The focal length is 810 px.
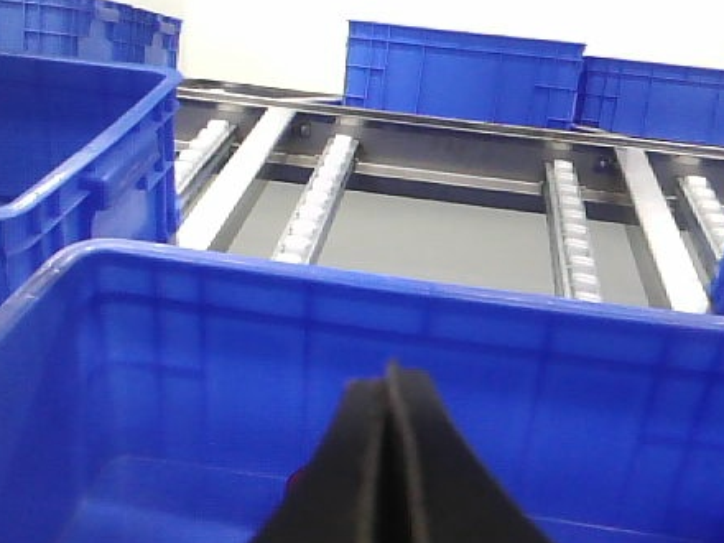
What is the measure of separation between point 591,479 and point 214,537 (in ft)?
0.77

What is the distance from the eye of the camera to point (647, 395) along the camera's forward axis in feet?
1.56

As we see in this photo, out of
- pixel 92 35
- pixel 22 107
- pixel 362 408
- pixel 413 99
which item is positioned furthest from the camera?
pixel 92 35

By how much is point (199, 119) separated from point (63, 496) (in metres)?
0.72

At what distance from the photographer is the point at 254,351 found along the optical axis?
1.636 ft

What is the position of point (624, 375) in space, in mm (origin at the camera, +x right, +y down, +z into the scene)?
(151, 60, 471)

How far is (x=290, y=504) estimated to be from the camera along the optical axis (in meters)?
0.08

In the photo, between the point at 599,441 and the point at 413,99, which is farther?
the point at 413,99

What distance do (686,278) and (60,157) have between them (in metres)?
0.63

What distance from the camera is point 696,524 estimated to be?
20.46 inches

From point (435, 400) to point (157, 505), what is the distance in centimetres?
45.8

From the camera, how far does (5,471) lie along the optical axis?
16.61 inches

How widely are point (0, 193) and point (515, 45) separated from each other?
938 mm

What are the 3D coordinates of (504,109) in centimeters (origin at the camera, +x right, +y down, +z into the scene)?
(26.2, -29.8, 147.1)

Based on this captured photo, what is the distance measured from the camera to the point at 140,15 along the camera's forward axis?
1.78 metres

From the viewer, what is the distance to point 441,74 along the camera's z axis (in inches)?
57.74

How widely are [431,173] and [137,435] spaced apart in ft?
2.24

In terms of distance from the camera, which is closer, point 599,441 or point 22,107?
point 599,441

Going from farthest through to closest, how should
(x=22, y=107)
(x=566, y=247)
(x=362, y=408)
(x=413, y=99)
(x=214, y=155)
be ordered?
(x=413, y=99), (x=214, y=155), (x=566, y=247), (x=22, y=107), (x=362, y=408)

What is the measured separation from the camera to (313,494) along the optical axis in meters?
0.08

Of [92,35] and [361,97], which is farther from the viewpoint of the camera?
[92,35]

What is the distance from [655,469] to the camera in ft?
1.65

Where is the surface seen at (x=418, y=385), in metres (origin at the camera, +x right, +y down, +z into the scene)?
(0.008, 0.015, 0.111)
